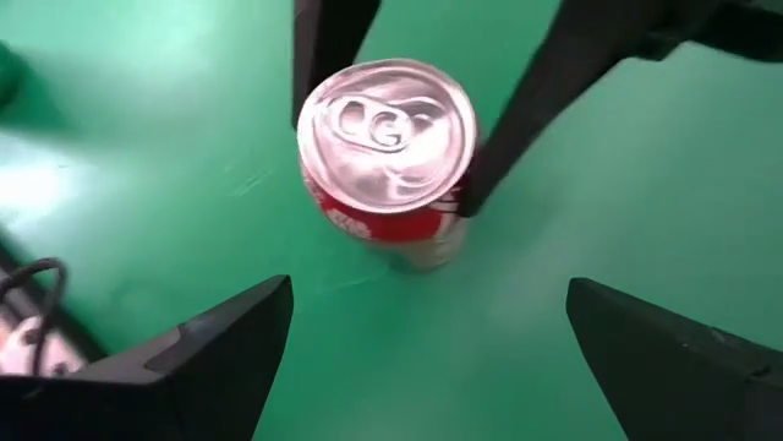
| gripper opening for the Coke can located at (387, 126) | 5.1 centimeters. |
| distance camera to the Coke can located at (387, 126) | 12.3 centimeters. |
